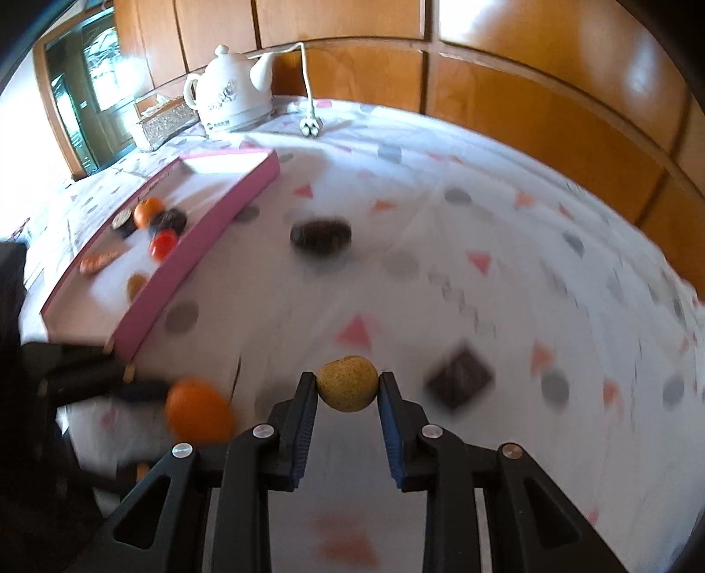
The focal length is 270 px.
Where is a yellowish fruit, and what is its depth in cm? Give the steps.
Pixel: (347, 385)
Endpoints: (319, 395), (378, 375)
Size in the image = sqrt((378 - 319)^2 + (395 - 375)^2) = 62 px
True size ≈ 2.6 cm
Depth = focal length * true size / size in the image = 270 * 2.6 / 62 = 11.3 cm
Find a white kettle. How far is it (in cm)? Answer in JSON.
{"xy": [231, 95], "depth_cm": 33.7}
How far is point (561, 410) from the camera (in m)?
0.134
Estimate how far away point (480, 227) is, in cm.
22.8
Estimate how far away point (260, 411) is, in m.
0.145
